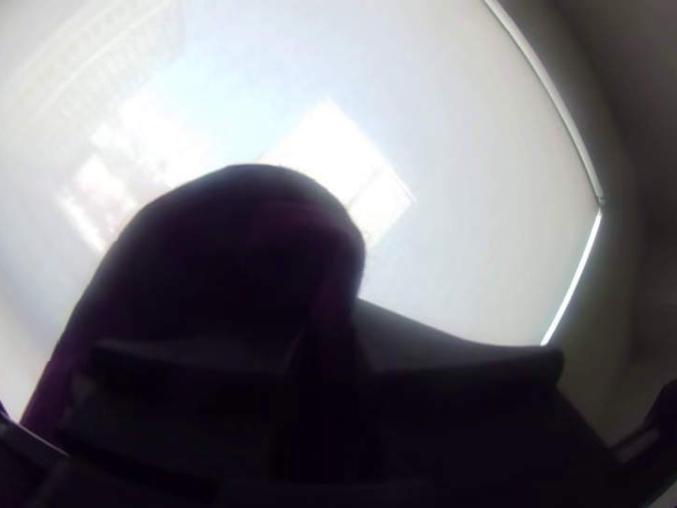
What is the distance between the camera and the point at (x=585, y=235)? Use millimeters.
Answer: about 702 millimeters
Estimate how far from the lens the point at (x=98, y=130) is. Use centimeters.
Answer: about 31.3 centimeters
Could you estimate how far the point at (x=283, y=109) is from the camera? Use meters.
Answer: about 0.409 meters
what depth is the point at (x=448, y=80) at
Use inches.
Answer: about 19.9 inches
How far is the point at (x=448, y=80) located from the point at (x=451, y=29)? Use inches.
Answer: about 5.2 inches
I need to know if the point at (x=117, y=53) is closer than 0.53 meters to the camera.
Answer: yes
